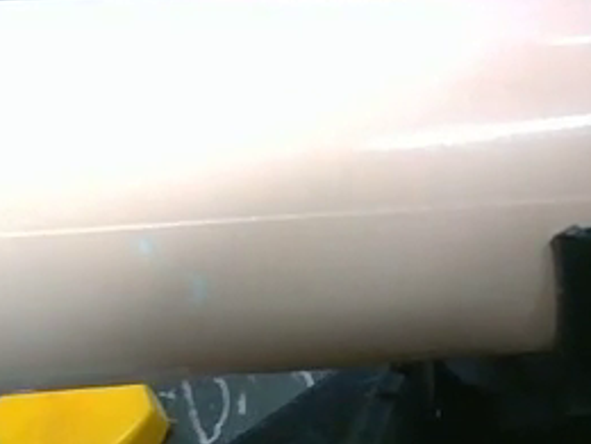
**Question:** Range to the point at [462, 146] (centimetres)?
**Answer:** Roughly 7 centimetres.

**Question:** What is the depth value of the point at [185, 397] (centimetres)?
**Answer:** 33 centimetres or so.

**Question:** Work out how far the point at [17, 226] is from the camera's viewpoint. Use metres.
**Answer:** It's roughly 0.08 metres from the lens.

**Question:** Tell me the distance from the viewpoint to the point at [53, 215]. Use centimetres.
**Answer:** It's roughly 8 centimetres from the lens.

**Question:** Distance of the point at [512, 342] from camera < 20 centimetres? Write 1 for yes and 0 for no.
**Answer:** 1

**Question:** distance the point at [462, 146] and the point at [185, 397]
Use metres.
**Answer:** approx 0.27 metres

